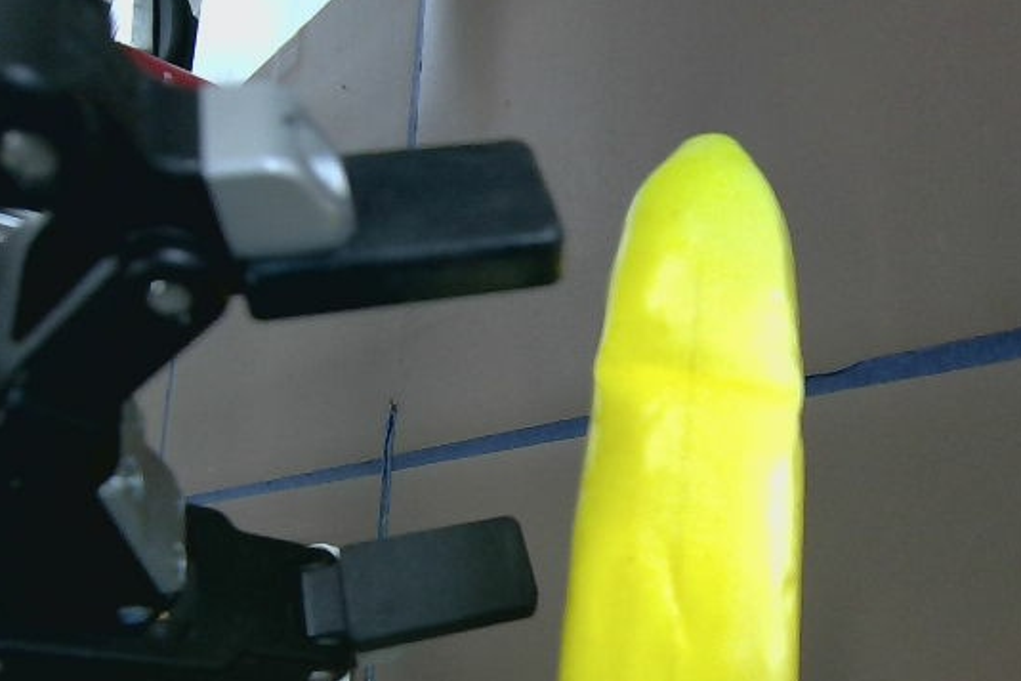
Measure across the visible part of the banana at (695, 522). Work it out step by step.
Physical size ≈ 3.2 cm
Endpoints: (578, 520), (801, 525)
Size in the image = √((801 - 578)² + (525 - 520)²) = 223 px
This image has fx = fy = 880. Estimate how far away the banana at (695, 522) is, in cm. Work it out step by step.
Depth = focal length · physical size / size in the image = 880 · 3.2 / 223 = 12.6 cm
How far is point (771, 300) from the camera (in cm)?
13.3
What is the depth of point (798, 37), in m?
0.364
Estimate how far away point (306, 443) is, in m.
0.622
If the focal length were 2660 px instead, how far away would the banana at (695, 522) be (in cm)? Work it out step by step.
Depth = focal length · physical size / size in the image = 2660 · 3.2 / 223 = 38.2 cm
